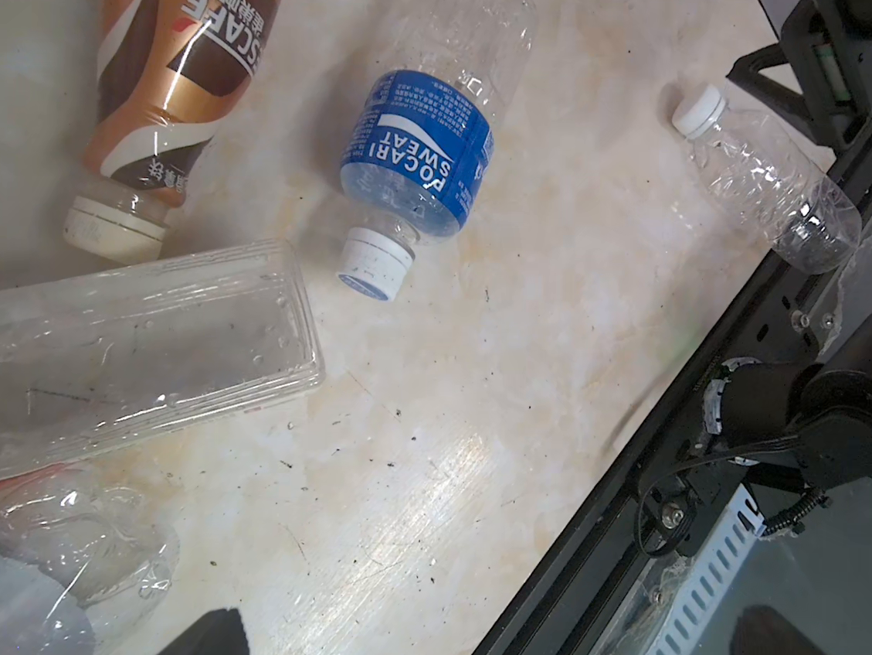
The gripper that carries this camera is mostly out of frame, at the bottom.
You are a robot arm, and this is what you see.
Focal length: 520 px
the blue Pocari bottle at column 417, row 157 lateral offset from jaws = left by 1.0 in
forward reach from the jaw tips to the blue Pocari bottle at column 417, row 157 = 6.7 in
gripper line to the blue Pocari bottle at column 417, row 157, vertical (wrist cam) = up by 2.2 in
